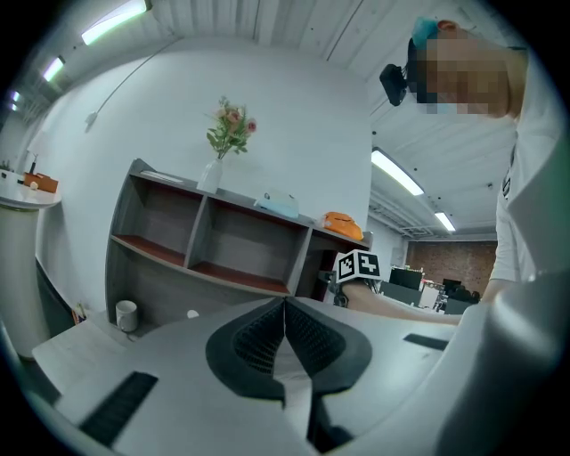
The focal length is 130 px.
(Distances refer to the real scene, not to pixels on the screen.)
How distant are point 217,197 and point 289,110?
609mm

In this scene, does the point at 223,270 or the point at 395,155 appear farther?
the point at 395,155

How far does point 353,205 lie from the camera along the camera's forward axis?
612mm

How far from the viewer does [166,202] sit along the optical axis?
0.404m

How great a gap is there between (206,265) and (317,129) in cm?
79.7

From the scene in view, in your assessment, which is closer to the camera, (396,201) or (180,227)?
(180,227)

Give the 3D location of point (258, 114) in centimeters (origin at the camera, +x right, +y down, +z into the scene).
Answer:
(-13.0, -55.5, 52.8)

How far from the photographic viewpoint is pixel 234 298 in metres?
0.458

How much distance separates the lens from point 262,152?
51.9cm

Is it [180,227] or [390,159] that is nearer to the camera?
[180,227]

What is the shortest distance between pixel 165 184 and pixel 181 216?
5.32 inches

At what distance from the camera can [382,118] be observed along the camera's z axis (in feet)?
3.870

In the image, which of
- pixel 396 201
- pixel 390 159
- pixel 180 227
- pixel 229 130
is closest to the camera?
pixel 229 130

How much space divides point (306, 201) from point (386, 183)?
111.19 inches

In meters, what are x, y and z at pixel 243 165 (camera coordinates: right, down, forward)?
(-0.169, -0.255, 0.496)

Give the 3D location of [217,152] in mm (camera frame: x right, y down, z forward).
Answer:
(-231, -259, 393)

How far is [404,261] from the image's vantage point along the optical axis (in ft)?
13.345

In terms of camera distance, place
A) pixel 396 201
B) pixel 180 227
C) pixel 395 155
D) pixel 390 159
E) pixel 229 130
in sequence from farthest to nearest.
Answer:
pixel 396 201
pixel 395 155
pixel 390 159
pixel 180 227
pixel 229 130

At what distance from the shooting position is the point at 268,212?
14.76 inches

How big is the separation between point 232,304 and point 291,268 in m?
0.271

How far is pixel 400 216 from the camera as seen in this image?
10.404 feet

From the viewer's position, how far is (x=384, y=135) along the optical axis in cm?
141.4

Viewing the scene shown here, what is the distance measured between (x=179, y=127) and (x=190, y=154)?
7.29 inches
